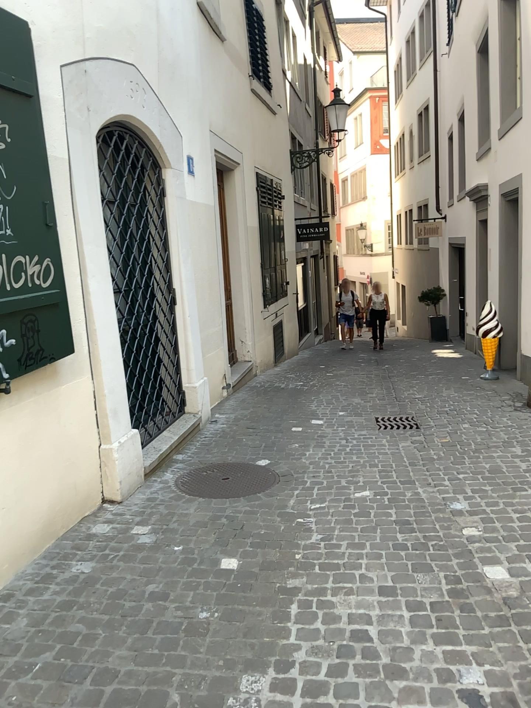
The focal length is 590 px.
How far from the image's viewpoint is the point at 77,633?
2.35 metres

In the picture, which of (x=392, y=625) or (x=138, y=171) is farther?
(x=138, y=171)

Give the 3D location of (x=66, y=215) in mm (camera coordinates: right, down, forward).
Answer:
(-1107, -753, 3264)

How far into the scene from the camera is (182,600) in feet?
8.38

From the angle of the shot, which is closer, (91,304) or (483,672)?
(483,672)

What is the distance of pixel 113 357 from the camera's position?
370 centimetres

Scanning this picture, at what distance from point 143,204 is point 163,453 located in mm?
1954

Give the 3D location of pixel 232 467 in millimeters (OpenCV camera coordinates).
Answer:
(-247, 833, 4258)

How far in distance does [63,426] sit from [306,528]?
145cm

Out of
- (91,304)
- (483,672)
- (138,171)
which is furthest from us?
(138,171)

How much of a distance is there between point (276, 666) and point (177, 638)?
42 centimetres

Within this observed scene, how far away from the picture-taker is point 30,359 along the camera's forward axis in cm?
282

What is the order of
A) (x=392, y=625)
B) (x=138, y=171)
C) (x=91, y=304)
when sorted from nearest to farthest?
1. (x=392, y=625)
2. (x=91, y=304)
3. (x=138, y=171)

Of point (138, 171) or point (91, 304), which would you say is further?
point (138, 171)

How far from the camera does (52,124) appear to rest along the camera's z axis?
10.3ft

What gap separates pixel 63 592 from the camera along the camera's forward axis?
8.65 ft

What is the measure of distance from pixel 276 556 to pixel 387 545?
0.56 meters

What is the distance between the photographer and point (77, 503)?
3.37 m

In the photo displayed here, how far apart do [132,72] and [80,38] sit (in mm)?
694

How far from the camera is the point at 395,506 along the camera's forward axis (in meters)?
3.44

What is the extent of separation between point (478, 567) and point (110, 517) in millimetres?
2005

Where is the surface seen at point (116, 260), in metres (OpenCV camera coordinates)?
(-1.03, -0.63, 4.04)

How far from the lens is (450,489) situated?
360 centimetres
